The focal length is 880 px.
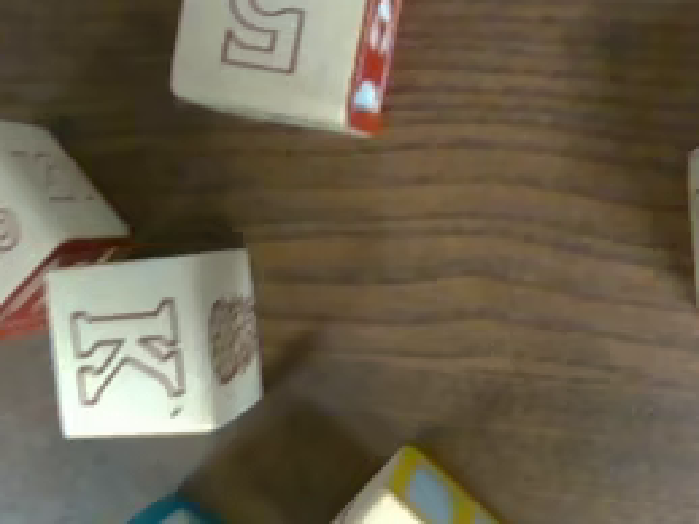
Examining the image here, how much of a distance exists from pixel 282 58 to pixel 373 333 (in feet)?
0.191

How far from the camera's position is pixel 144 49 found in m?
0.179

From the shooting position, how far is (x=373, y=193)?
0.172 meters

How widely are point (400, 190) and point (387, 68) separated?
0.91 inches

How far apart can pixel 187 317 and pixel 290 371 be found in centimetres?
3.6

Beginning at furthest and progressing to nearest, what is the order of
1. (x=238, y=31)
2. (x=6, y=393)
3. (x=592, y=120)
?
(x=6, y=393) → (x=592, y=120) → (x=238, y=31)

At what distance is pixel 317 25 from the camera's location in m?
0.141

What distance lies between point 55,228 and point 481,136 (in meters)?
0.080

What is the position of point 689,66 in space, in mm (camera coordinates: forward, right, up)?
(160, 58, 34)

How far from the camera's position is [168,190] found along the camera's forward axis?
18.0 cm

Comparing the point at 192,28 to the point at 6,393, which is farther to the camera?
the point at 6,393

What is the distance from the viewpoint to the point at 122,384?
0.150 m

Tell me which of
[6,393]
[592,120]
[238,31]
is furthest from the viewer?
[6,393]

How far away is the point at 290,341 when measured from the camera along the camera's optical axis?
176 mm

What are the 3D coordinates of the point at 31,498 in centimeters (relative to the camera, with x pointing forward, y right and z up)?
(19.0, -7.2, -5.4)

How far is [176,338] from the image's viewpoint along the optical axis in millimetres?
148

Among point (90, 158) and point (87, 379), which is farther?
point (90, 158)

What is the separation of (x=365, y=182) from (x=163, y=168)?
0.139 feet

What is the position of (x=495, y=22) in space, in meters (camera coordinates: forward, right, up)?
(0.166, 0.026, 0.044)

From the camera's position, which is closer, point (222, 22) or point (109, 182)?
point (222, 22)

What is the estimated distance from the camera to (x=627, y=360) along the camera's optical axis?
0.165 meters

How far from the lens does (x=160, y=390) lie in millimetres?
149

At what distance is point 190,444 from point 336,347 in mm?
38
